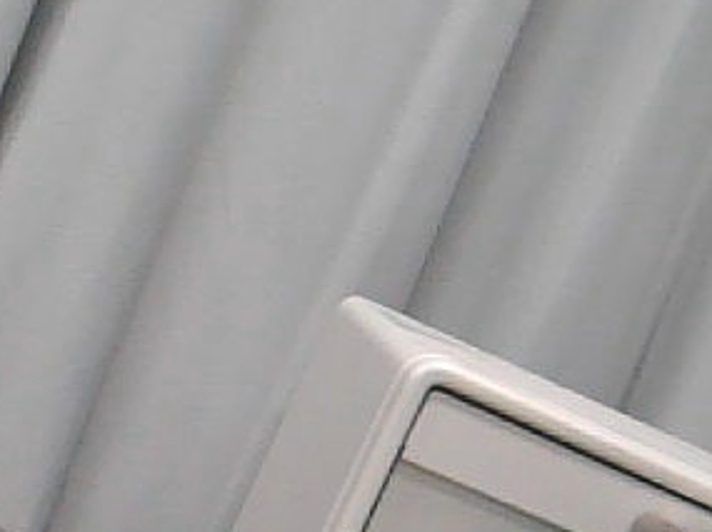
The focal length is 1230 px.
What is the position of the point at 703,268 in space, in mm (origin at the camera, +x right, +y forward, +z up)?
(210, 763, -2)

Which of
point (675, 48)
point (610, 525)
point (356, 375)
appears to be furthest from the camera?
point (675, 48)

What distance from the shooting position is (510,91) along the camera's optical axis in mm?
738

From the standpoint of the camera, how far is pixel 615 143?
2.318ft

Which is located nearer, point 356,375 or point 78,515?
point 356,375

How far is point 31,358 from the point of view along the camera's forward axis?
2.219ft

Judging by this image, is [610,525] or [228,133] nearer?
[610,525]

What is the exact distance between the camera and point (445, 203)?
0.709m

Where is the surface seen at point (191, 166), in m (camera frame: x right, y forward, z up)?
(-0.096, 0.709, 0.058)

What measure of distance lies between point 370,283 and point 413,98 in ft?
0.348

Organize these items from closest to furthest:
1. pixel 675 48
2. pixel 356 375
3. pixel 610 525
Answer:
pixel 610 525 < pixel 356 375 < pixel 675 48

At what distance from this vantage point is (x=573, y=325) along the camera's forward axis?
72.2cm

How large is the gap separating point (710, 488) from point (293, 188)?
1.262 feet

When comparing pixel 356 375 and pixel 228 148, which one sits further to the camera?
pixel 228 148

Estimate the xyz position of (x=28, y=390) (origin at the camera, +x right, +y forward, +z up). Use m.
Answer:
(-0.183, 0.678, -0.070)

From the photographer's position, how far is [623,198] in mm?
714

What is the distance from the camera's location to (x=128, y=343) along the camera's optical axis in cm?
71.3

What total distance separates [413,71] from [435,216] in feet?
0.272

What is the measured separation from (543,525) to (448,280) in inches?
14.57

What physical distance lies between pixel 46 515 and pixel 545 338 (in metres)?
0.307

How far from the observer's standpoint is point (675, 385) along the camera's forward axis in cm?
75.9

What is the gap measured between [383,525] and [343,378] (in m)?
0.097

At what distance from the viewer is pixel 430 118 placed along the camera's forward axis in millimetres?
690
